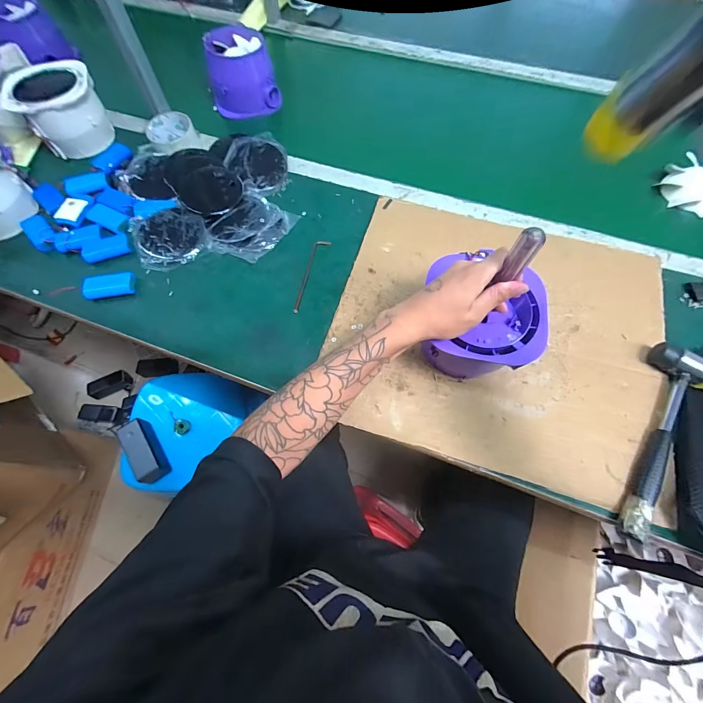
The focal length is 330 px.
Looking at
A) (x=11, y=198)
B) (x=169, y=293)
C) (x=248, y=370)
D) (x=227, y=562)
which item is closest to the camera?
(x=227, y=562)

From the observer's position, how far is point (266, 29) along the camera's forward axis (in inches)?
33.29

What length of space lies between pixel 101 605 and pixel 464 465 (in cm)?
35.9

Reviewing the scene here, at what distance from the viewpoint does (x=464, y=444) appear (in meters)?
0.415

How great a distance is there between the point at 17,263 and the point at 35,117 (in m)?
0.277

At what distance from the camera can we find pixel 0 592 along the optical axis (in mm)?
804

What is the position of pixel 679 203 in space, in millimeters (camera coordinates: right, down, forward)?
(589, -266, 593)

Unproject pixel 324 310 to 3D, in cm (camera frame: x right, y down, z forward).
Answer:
(-4.1, -6.2, 49.5)

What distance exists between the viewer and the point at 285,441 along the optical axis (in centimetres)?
32.1

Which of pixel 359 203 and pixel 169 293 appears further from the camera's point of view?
pixel 359 203

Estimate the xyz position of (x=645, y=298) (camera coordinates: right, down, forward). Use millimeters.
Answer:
(439, -80, 493)

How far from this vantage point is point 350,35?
2.721 feet

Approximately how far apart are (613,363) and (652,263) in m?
0.206

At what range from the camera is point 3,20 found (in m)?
0.770

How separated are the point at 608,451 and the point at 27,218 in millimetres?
983

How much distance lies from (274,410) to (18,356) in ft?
5.577

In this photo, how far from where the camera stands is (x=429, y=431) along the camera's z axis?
1.375 ft

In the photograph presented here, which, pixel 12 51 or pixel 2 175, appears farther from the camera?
pixel 12 51

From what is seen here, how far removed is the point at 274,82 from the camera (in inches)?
27.45

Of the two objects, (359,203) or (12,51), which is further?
(12,51)

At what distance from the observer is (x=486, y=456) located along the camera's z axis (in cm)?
40.7

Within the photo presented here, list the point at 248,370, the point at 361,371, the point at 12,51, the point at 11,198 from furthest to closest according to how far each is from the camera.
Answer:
the point at 12,51
the point at 11,198
the point at 248,370
the point at 361,371

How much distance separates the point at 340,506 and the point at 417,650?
14.70 inches
